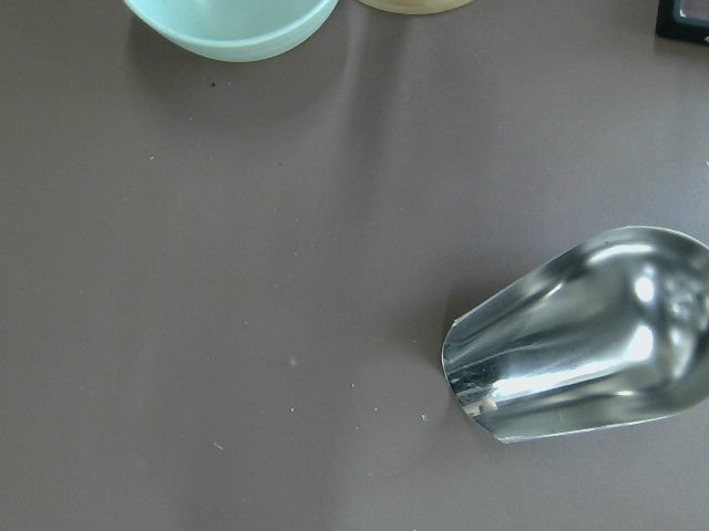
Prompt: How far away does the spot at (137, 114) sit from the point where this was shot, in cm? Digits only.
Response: 31.4

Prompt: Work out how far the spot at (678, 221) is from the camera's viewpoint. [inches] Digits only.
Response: 11.9

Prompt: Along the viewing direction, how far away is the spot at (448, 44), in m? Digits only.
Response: 0.314

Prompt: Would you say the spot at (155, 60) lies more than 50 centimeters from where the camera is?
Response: No

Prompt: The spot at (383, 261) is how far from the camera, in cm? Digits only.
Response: 30.3

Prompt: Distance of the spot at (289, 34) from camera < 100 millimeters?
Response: No

